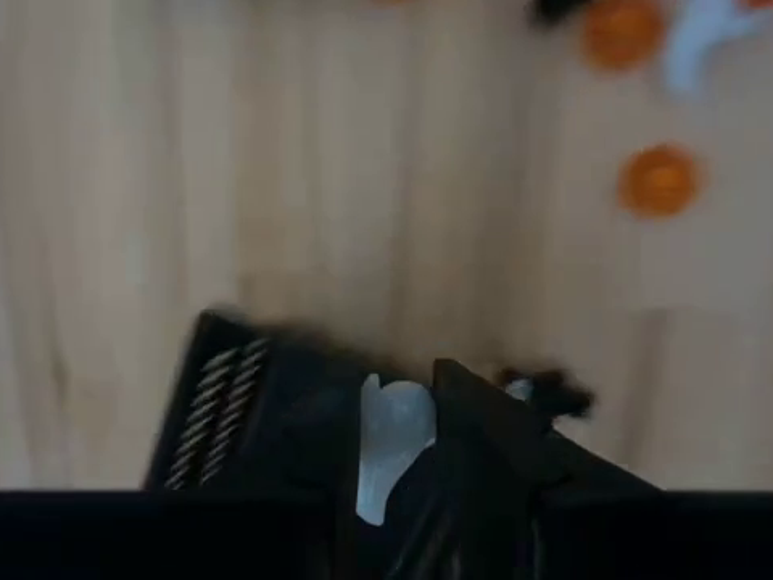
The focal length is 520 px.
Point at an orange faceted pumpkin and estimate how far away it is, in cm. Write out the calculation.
Location: (624, 31)
Opposite edges: (583, 35), (664, 35)
Size in the image = 664 - 583 = 81 px
Actual size: about 2.4 cm
Distance from the camera = focal length * actual size / size in the image = 520 * 2.4 / 81 = 15.4 cm
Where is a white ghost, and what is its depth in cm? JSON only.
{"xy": [398, 408], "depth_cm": 9.9}
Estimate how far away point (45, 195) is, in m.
0.219
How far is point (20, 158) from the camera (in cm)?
21.8
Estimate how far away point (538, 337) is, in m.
0.189
